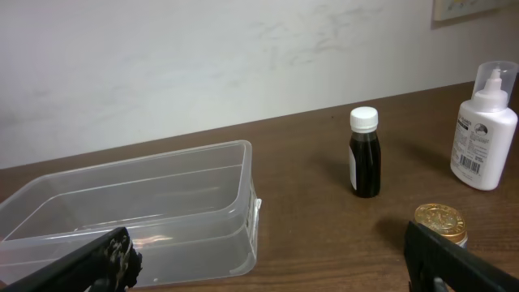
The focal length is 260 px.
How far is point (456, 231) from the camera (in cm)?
21.8
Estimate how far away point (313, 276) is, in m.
0.26
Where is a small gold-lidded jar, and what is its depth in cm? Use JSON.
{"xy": [439, 225], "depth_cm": 22.4}
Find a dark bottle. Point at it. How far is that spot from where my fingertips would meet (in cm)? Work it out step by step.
Where the fingertips would meet: at (256, 241), depth ≈ 9.5 cm
Dark bottle: at (366, 152), depth ≈ 30.9 cm
Ahead = object depth - fingertip depth = 30.9 - 9.5 = 21.4 cm
Right of the fingertips ≈ 12.9 cm
Down from the fingertips ≈ -2.6 cm
Total distance = √(ahead² + right² + down²) = √(21.4² + 12.9² + (-2.6)²) = 25.1 cm
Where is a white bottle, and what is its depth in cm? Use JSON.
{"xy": [482, 128], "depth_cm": 27.6}
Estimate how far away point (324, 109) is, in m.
0.60
